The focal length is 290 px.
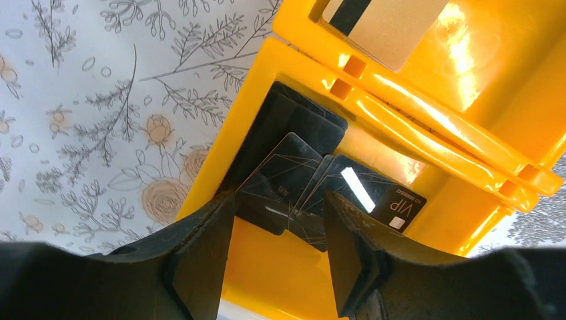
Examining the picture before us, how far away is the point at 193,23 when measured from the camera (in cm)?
17.5

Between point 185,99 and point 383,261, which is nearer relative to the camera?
point 383,261

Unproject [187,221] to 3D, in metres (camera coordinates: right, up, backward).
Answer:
(-0.034, -0.020, -0.099)

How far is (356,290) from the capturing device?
83mm

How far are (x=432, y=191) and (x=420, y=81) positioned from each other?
0.252ft

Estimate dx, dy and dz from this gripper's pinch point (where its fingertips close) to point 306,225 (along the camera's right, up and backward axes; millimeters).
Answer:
(16, -21, -35)

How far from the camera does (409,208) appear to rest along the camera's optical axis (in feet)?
0.647

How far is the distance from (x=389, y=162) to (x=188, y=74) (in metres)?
0.146

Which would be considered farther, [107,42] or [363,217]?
[107,42]

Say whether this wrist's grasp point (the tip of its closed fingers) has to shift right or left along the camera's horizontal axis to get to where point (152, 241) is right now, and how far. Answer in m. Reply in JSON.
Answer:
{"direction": "left", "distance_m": 0.035}

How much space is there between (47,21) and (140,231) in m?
0.152

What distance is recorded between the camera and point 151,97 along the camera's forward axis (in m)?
0.189

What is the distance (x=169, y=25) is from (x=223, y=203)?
0.406 ft

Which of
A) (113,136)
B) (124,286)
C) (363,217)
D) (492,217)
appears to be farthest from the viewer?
(113,136)

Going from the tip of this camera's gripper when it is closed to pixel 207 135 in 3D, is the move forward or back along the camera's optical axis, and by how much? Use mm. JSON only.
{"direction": "forward", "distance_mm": 48}

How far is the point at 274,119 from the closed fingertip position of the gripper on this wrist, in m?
0.045

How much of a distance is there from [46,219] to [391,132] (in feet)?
0.832

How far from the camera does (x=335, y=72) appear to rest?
118mm

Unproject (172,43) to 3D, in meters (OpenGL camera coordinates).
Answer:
(-0.070, 0.075, -0.178)

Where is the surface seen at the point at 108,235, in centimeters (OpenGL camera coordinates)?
(-13.7, -5.6, -22.2)

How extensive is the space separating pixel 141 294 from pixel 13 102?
8.50 inches

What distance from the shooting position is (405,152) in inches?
7.60

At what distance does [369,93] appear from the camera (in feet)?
0.399

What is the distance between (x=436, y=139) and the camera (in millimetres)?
130

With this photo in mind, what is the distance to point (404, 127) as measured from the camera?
12.6cm

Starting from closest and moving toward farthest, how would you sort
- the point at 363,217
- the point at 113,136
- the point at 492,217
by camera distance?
the point at 363,217
the point at 492,217
the point at 113,136
